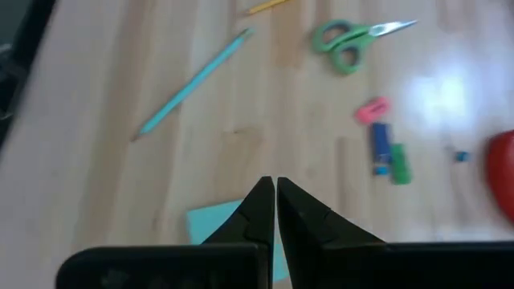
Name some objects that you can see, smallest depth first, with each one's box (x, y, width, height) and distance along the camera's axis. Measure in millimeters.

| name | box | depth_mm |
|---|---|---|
| teal sticky note | [186, 200, 102, 82] | 243 |
| small blue cube | [374, 166, 15, 10] | 306 |
| green block | [391, 144, 21, 41] | 312 |
| dark blue block | [371, 123, 20, 40] | 313 |
| pink eraser | [355, 97, 35, 27] | 322 |
| red round object | [485, 131, 29, 91] | 340 |
| small blue cube | [455, 152, 15, 10] | 344 |
| green scissors | [312, 20, 105, 54] | 348 |

